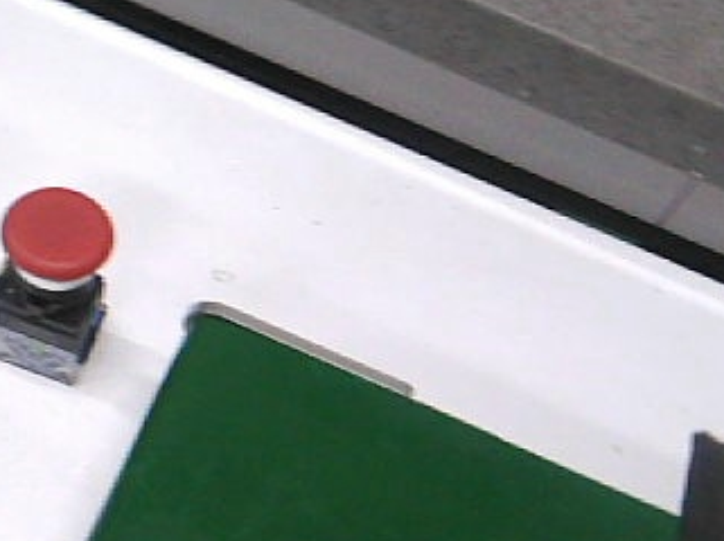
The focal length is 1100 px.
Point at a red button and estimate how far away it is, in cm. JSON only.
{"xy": [55, 228], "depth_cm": 37.5}
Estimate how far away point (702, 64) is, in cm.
47.8
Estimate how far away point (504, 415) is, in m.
0.46
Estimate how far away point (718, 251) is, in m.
0.54
